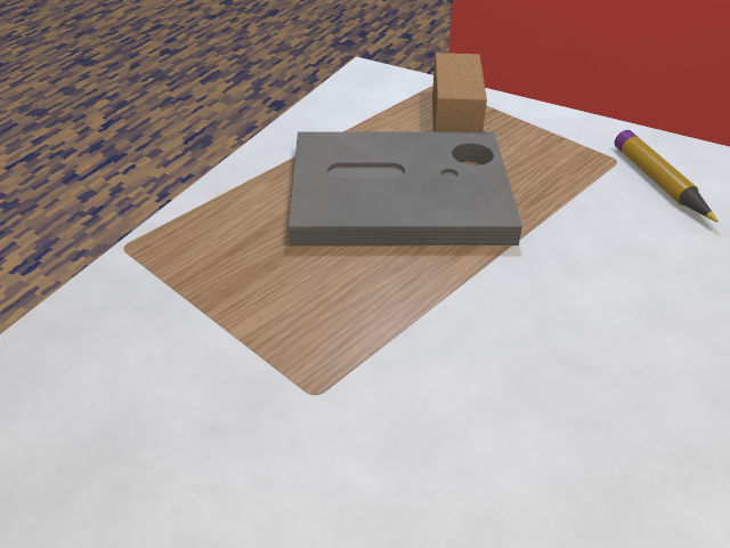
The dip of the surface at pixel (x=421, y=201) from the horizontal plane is 0 degrees.
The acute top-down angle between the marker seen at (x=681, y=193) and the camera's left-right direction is 72 degrees.
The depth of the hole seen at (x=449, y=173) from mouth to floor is 3 mm.
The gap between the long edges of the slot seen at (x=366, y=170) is 23 mm.
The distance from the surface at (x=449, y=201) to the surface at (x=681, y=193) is 184 mm.
